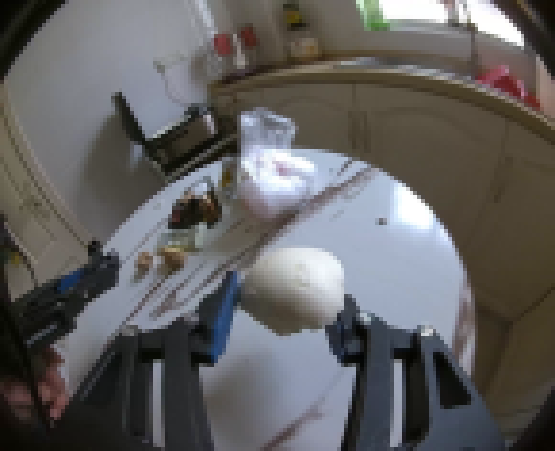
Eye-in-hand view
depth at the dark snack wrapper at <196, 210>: 303mm
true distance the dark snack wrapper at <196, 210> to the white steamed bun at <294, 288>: 256mm
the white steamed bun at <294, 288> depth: 86mm
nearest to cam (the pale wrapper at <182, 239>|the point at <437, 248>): the point at <437, 248>
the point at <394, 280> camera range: 167mm
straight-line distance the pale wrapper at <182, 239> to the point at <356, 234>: 221mm
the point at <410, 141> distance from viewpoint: 486mm
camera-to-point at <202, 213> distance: 298mm
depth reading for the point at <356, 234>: 214mm
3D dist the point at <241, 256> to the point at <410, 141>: 563mm
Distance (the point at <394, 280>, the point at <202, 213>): 259mm
